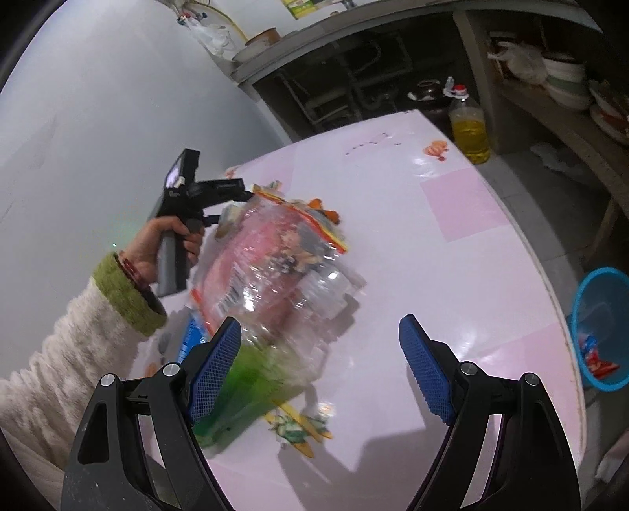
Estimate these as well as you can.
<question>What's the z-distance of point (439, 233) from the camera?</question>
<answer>20.5 centimeters</answer>
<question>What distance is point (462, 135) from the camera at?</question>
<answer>77.1 centimeters</answer>
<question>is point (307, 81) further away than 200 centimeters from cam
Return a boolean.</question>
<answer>False</answer>
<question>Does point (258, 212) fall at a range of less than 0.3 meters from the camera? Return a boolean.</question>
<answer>True</answer>
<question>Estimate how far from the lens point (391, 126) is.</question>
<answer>37.2 centimeters</answer>
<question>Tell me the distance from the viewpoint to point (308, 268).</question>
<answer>17.5 centimeters</answer>
